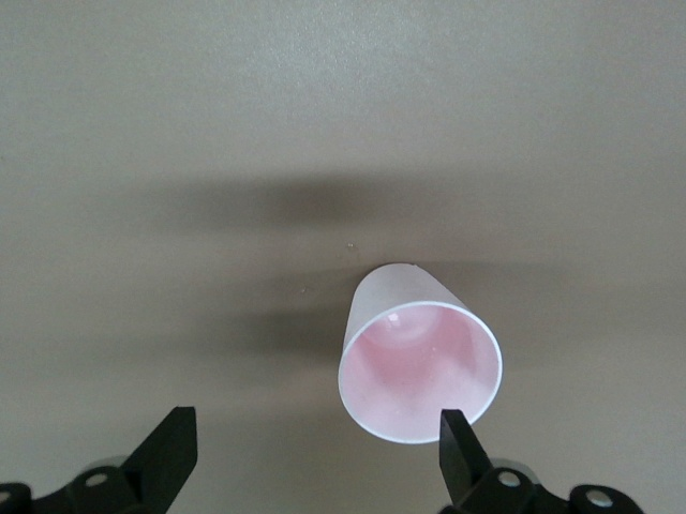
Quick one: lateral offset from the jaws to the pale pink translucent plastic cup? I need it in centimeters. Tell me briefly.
Probably 5.6 centimetres right.
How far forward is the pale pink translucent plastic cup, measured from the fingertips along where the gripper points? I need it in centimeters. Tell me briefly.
About 9.2 centimetres along the axis.
